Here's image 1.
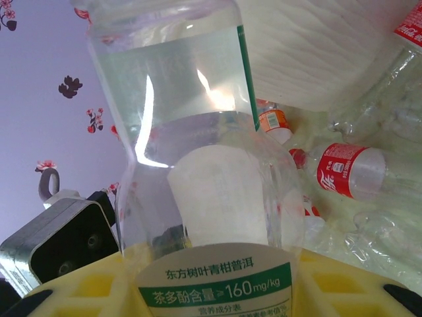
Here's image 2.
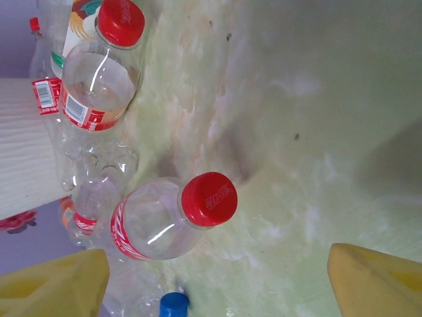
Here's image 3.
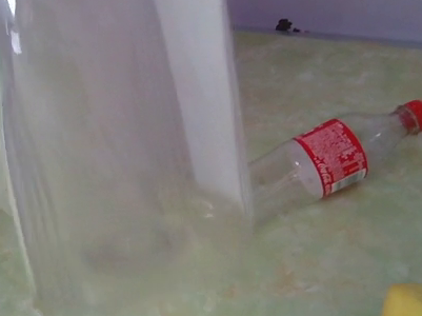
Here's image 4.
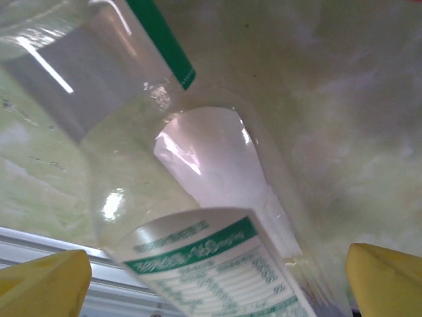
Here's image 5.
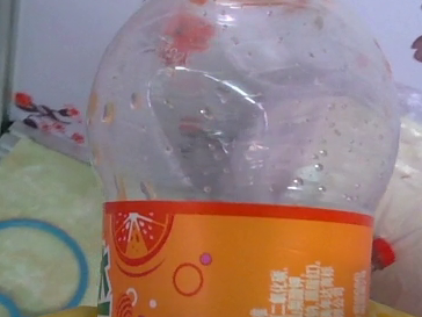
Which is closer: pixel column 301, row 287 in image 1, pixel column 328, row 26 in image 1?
Pixel column 301, row 287 in image 1, I think.
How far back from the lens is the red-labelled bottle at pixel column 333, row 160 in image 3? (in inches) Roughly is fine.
Looks like 15 inches.
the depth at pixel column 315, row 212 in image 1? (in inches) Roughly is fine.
I'd estimate 15 inches.
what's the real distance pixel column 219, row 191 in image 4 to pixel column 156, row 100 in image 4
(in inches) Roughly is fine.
They're about 2 inches apart.
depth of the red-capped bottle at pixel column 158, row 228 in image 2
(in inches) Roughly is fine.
Roughly 7 inches from the viewpoint.
